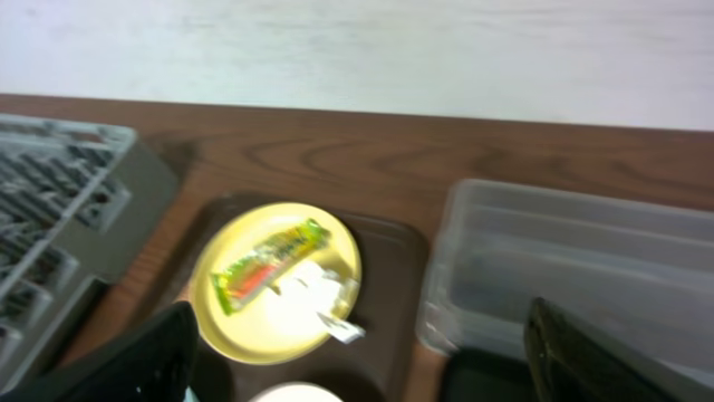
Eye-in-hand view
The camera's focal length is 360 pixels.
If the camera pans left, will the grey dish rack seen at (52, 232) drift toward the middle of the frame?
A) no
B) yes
B
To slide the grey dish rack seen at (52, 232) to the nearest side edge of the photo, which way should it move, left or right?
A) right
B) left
B
